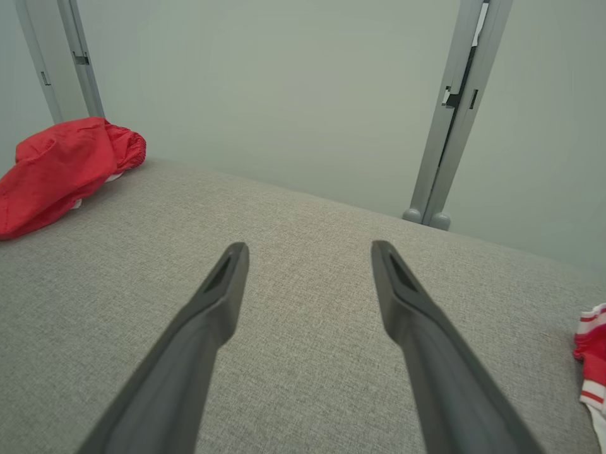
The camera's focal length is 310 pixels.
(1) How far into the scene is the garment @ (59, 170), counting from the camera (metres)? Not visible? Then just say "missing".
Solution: approximately 0.334 meters
